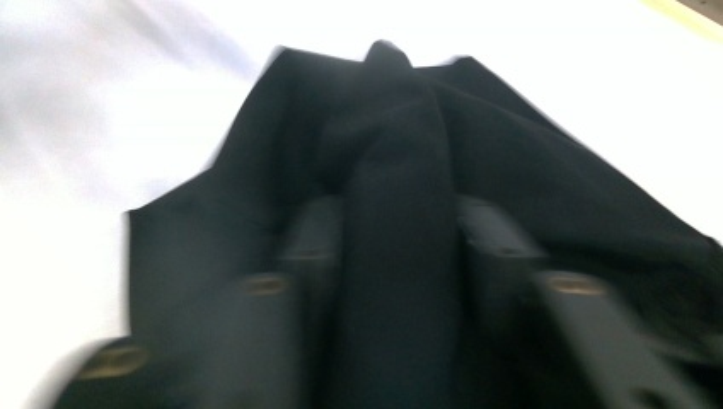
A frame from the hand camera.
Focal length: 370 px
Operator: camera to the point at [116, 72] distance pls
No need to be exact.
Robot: ~16 centimetres.
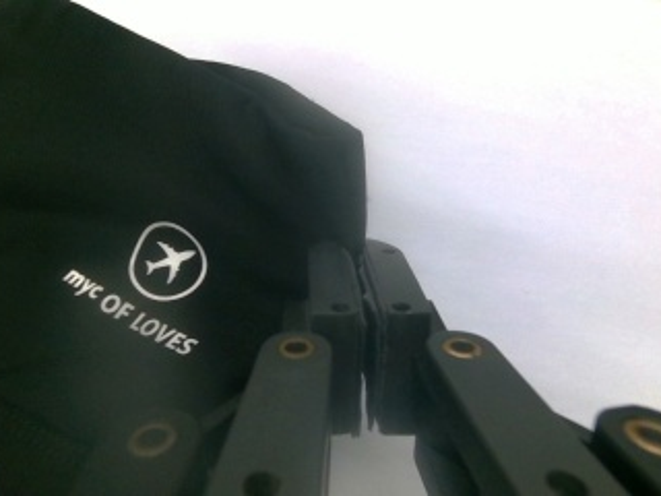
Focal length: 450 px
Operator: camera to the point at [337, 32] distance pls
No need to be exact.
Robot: ~26 centimetres.
